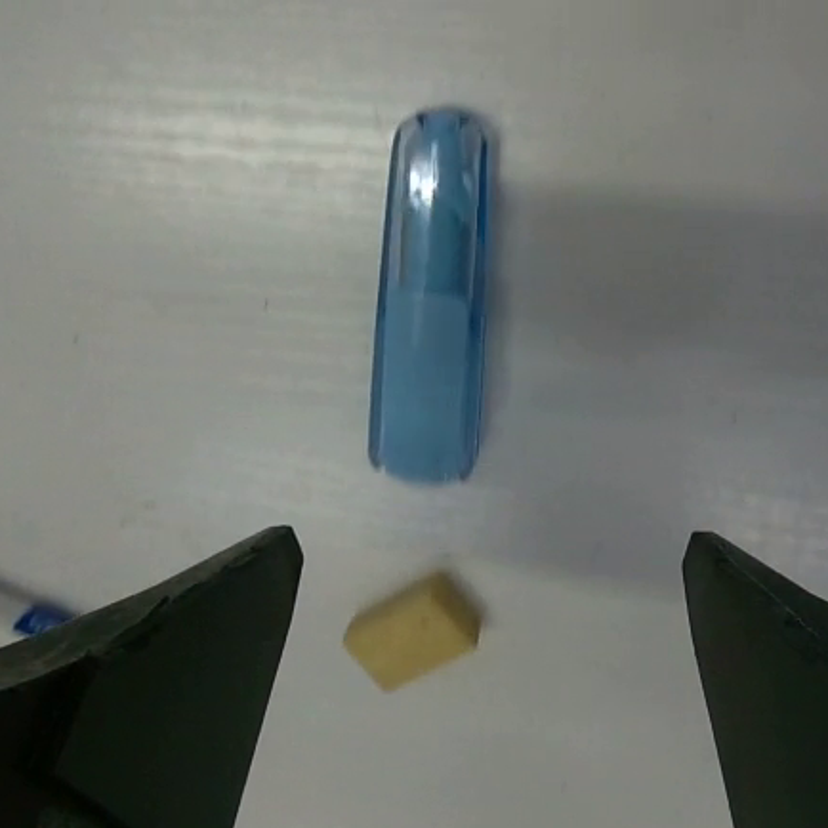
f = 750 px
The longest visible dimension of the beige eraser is 38 mm.
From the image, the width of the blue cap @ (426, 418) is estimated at 23 mm.
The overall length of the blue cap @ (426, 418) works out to 86 mm.
